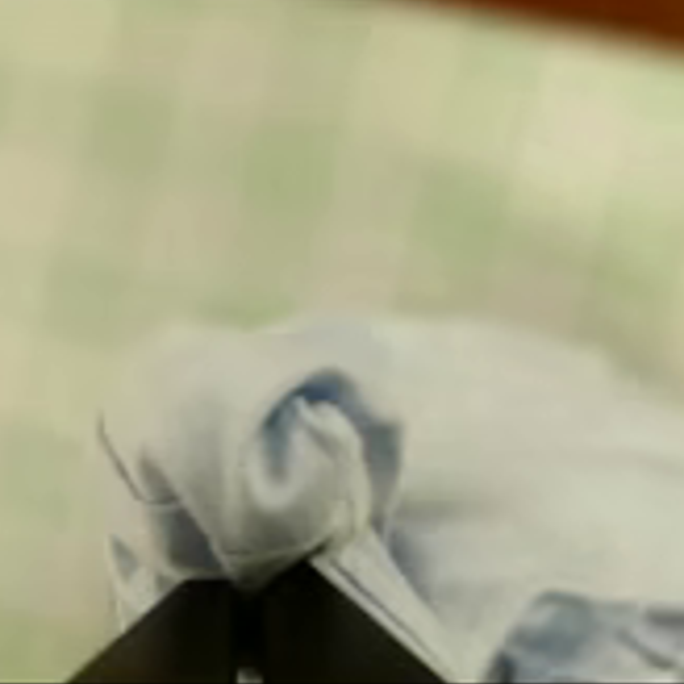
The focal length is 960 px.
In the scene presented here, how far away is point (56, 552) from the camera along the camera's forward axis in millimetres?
425

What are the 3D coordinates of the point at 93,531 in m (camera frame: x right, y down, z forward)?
(-0.113, 0.087, 0.425)

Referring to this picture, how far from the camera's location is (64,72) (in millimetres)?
445

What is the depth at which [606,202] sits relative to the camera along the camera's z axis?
1.429 feet

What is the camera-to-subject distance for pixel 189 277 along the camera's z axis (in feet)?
1.428

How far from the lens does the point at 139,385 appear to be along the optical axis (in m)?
0.431

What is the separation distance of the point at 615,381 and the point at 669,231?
0.069 metres

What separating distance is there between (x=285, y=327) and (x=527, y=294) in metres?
0.109

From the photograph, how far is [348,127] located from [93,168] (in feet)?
0.389

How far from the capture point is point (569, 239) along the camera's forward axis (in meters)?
0.434

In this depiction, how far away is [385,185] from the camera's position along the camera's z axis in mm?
438

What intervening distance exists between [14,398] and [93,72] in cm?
15.7

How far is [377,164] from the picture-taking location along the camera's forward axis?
439 millimetres

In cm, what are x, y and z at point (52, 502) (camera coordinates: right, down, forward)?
(-13.4, 7.4, 42.9)

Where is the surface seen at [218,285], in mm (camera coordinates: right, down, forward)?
(-56, -26, 435)

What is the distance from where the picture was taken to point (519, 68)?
1.495 ft

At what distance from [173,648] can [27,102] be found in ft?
1.201

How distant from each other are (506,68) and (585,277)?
4.07 inches
